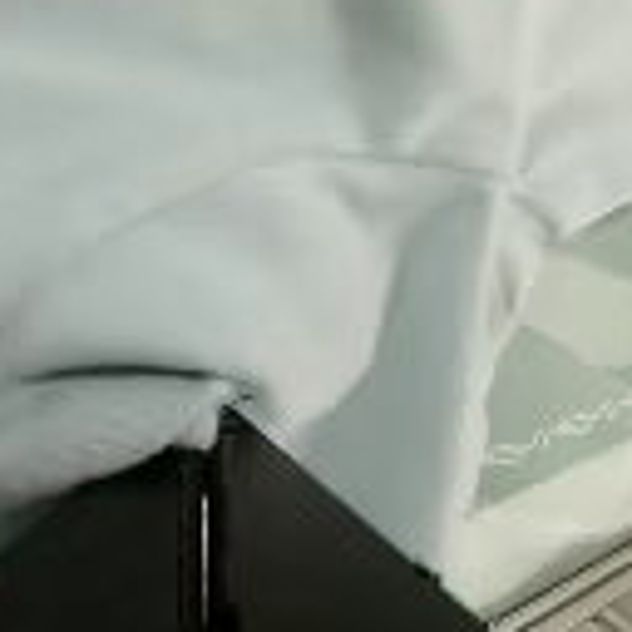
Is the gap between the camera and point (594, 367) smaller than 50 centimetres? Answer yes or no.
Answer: yes
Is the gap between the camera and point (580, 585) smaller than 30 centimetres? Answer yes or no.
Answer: no
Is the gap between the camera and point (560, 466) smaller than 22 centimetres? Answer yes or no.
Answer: no
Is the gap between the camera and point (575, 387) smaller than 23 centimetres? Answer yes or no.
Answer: no
